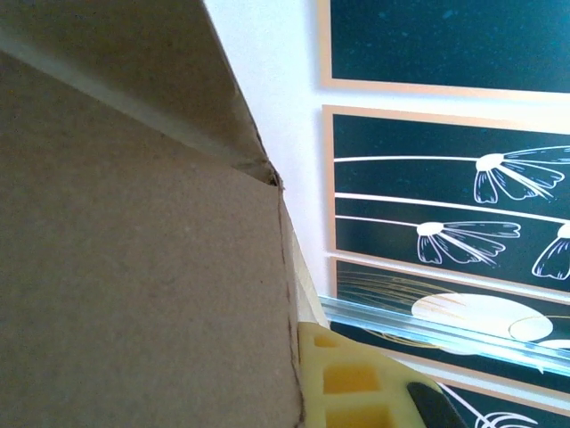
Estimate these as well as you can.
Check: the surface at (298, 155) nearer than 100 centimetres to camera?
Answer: yes
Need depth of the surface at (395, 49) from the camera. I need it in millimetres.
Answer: roughly 292 millimetres
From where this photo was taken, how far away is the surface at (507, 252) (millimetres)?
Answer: roughly 490 millimetres
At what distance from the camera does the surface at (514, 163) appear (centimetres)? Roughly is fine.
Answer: roughly 36 centimetres
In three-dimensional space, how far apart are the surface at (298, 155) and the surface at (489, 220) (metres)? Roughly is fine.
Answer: roughly 0.26 metres
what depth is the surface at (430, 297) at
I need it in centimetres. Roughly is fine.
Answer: roughly 68 centimetres
